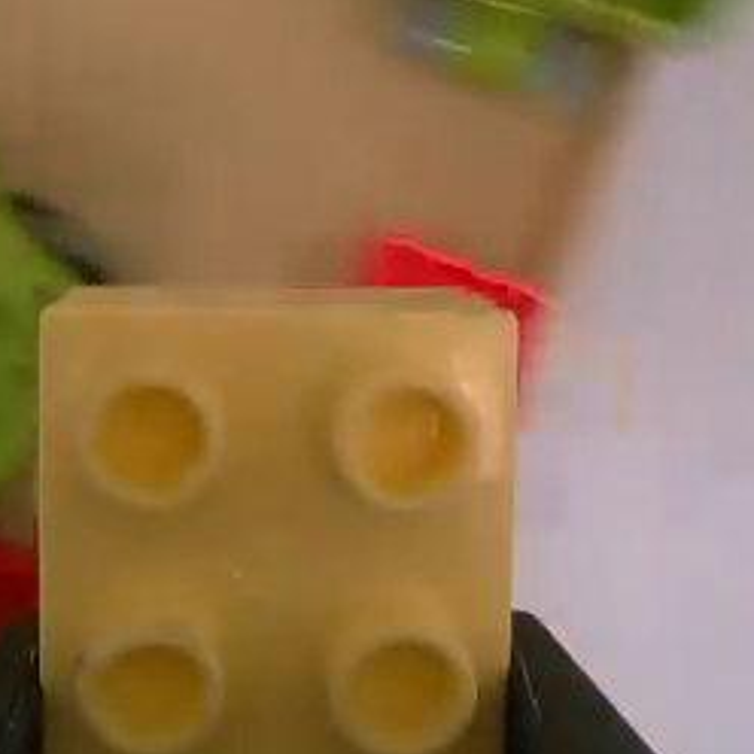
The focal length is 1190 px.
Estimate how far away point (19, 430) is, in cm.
21.2
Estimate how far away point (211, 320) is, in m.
0.080
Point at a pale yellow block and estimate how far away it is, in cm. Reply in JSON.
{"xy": [278, 466], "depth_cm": 8.0}
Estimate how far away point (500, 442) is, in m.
0.081
